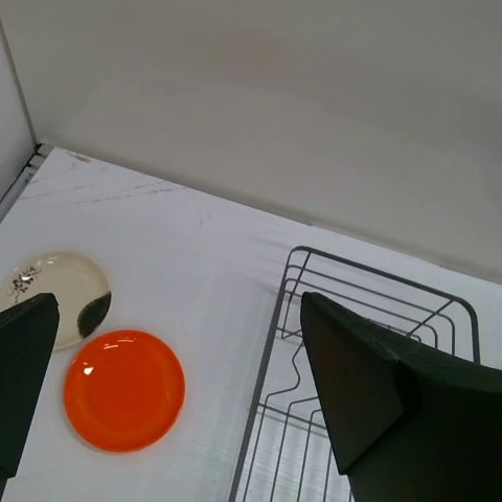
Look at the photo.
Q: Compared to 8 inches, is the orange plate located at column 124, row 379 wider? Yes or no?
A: No
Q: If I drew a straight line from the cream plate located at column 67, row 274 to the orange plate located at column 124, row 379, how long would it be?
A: ~7.0 inches
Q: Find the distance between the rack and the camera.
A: ~19.8 inches
